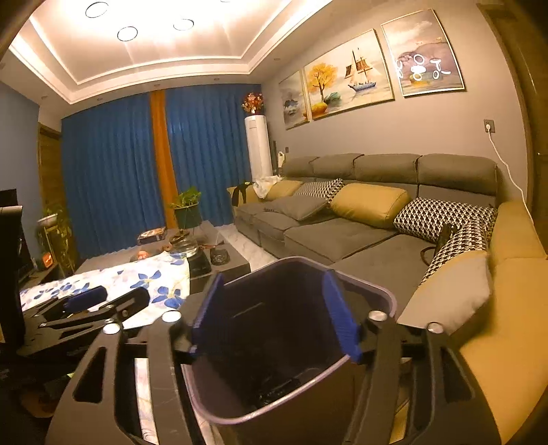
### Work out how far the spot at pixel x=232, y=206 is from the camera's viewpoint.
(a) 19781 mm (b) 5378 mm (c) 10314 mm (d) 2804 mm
(d)

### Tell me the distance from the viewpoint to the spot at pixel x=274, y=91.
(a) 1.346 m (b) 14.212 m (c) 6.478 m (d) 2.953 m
(d)

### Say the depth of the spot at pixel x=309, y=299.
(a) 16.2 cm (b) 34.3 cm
(b)

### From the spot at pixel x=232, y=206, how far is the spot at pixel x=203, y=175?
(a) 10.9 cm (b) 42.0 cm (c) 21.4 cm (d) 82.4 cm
(d)

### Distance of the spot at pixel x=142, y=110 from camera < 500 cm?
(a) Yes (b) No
(a)

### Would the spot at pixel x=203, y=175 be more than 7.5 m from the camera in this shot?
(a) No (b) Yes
(a)

